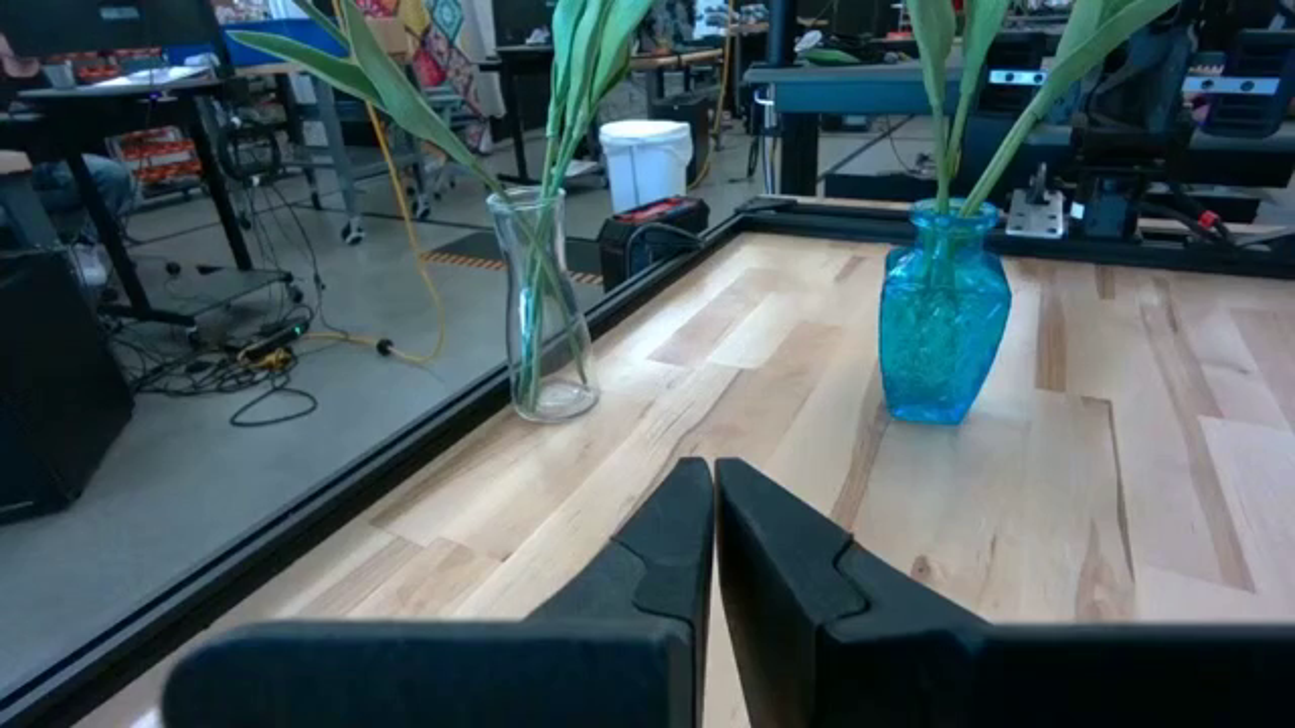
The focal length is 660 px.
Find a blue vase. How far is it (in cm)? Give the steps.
Pixel: (945, 294)
Edge pixels: (931, 421), (958, 200)
Apparent span = √((958 - 931)² + (421 - 200)²) = 223 px
Actual span ≈ 12.8 cm
Depth = focal length × actual span / apparent span = 660 × 12.8 / 223 = 37.9 cm
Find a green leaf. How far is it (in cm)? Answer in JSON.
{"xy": [334, 69], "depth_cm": 28.4}
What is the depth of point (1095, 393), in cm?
41.6
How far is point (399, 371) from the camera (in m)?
2.354
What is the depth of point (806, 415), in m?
0.415
